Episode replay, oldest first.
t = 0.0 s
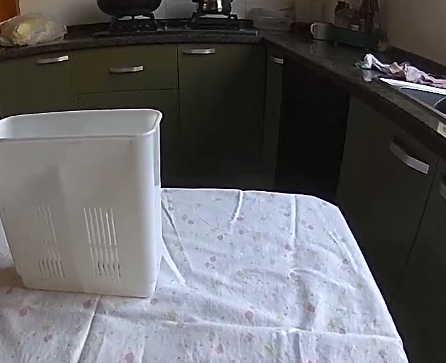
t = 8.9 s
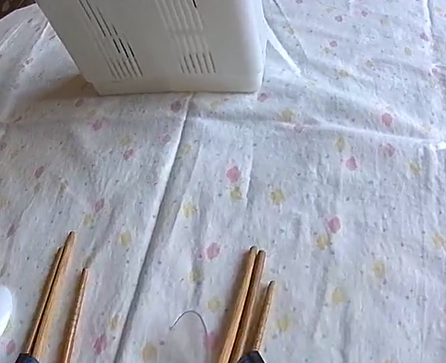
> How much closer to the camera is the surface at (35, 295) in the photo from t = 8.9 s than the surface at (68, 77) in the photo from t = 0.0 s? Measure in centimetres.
151.2 centimetres.
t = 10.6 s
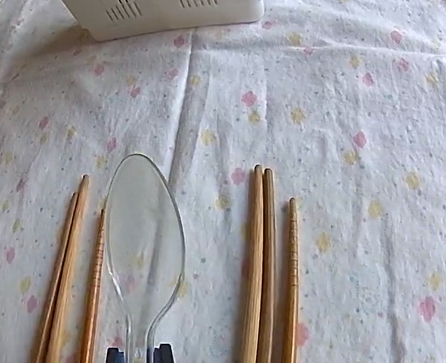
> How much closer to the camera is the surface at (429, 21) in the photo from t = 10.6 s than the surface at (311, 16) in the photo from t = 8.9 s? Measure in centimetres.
9.1 centimetres.
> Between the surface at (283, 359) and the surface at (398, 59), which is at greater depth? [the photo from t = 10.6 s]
The surface at (398, 59).
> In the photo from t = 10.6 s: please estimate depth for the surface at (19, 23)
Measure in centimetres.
About 34.7 centimetres.
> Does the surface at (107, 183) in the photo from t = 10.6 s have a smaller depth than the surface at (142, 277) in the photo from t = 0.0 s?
Yes.
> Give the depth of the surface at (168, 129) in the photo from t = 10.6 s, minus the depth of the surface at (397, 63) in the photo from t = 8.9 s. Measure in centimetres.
-5.2 centimetres.
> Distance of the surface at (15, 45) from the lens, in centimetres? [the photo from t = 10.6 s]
About 32.7 centimetres.
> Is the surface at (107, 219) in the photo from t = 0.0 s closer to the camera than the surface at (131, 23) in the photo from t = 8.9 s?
No.
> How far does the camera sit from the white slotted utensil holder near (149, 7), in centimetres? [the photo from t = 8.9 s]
About 23.0 centimetres.
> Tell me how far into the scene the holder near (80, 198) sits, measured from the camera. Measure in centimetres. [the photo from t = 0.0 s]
About 30.0 centimetres.
